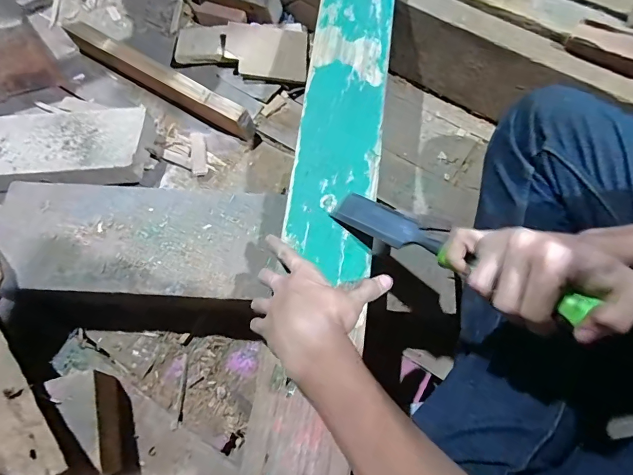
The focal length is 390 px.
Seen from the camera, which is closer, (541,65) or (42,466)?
(42,466)

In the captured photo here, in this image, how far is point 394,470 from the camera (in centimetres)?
24.5

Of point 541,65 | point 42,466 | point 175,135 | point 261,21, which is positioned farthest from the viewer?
point 261,21

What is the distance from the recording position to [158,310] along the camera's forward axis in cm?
50.1

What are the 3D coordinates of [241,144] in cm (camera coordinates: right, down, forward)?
(-12.4, -15.3, 63.9)

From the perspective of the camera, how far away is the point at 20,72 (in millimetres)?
656

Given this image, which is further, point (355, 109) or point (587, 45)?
point (587, 45)

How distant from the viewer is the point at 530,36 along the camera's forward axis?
0.578m

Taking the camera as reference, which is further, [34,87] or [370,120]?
[34,87]

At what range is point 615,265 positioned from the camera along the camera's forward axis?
26.1cm

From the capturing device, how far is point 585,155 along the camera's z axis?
0.426 m

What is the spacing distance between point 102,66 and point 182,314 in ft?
1.682

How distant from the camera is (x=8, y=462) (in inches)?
12.52

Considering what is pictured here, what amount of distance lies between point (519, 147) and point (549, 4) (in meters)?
0.315

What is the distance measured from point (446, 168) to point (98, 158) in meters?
0.533

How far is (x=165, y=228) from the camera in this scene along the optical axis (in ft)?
1.597

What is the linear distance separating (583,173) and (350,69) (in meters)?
0.297

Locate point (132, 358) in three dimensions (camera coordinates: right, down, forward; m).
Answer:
(-0.239, 0.157, 0.503)

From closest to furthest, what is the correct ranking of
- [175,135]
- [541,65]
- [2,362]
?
[2,362], [541,65], [175,135]

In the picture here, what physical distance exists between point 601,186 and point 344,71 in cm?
32.5

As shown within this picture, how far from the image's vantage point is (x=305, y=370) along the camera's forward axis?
0.265 m

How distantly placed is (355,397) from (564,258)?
0.169m

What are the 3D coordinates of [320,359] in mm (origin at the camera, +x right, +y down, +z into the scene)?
(3, 83, 263)
